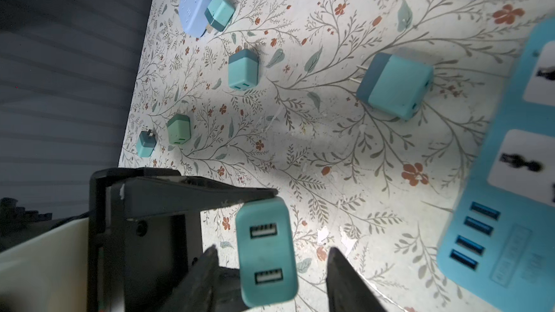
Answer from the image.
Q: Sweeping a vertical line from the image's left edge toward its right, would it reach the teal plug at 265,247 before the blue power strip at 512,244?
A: yes
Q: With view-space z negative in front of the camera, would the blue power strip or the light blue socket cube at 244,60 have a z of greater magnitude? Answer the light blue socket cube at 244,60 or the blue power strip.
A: the light blue socket cube
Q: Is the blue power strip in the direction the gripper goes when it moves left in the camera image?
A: no
